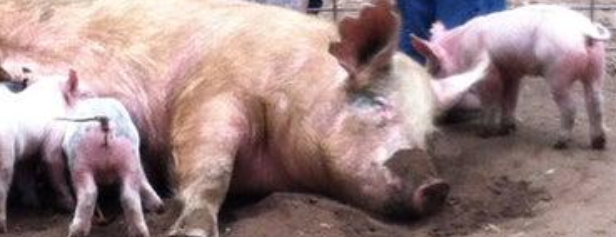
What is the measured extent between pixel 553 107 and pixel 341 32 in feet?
5.37

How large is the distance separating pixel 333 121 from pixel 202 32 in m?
0.78

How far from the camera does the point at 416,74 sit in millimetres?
6117

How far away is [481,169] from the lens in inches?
249

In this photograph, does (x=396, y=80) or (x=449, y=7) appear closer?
(x=396, y=80)

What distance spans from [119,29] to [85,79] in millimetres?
256

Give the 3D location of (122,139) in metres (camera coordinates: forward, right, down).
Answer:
(5.61, -0.55, 0.06)

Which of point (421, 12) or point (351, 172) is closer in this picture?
point (351, 172)

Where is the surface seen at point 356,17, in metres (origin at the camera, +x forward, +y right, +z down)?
(5.90, 0.15, -0.31)

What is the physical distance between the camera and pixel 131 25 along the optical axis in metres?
6.58

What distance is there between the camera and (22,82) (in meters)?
6.06

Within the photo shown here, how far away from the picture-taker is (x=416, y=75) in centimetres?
610

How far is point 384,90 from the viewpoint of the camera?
5.90 metres

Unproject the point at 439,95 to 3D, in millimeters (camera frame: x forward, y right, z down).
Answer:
(6242, 428, -73)

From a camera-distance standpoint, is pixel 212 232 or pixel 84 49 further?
pixel 84 49

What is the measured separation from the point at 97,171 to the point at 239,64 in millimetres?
770

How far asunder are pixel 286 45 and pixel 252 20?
262 millimetres

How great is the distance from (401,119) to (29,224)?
1.18 metres

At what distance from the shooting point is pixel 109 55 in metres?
6.50

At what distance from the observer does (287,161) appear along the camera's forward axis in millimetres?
5957

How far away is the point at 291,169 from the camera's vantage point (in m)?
5.96
